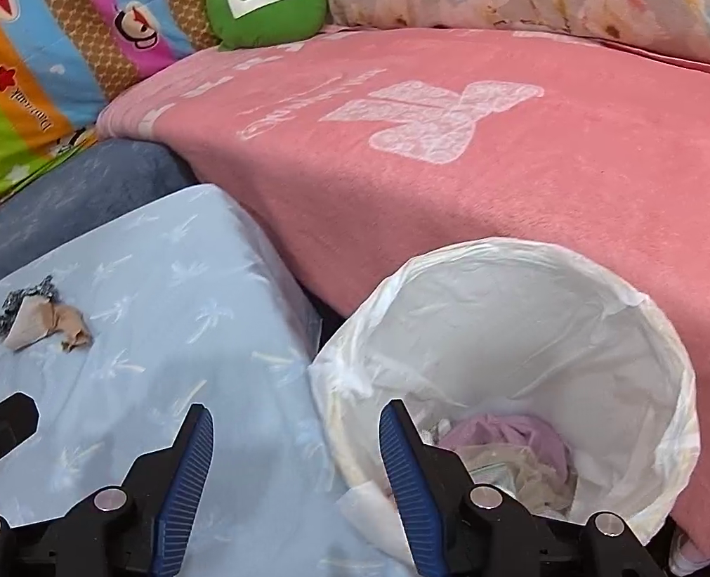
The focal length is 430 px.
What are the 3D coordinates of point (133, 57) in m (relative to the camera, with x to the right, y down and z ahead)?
(-0.581, -0.649, 0.959)

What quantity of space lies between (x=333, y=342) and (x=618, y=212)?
259 millimetres

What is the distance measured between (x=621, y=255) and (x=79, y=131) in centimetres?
121.5

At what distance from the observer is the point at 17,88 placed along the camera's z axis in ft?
2.419

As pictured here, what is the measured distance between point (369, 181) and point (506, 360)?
0.219 m

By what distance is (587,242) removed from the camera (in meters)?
0.300

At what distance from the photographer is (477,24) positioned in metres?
0.873

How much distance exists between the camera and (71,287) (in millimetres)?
440

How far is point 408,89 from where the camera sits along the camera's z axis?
579mm

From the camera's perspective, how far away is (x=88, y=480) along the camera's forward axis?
0.247m

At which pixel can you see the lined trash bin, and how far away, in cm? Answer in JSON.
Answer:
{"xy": [638, 303], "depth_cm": 26.7}

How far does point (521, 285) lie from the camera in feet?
1.119

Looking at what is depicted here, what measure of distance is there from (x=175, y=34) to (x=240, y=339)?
1126 mm

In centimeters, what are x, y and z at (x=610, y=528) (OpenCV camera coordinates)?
(5.3, 4.6, 6.6)

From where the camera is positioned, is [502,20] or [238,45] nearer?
[502,20]

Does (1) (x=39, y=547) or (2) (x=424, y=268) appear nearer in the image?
(1) (x=39, y=547)

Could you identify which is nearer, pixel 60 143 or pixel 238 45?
pixel 60 143

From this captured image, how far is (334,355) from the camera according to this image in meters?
0.277
